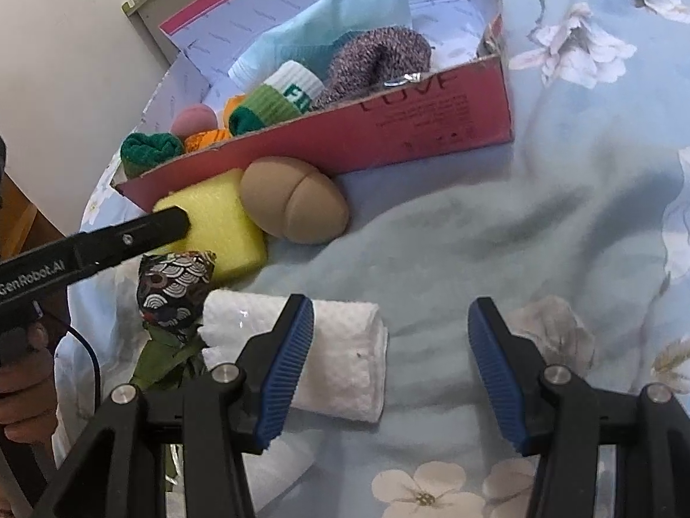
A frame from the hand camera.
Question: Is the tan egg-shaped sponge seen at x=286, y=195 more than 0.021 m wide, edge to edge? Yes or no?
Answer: yes

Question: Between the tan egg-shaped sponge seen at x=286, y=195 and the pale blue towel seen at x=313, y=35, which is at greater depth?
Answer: pale blue towel

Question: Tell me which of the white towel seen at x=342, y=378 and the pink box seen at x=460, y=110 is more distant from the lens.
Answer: pink box

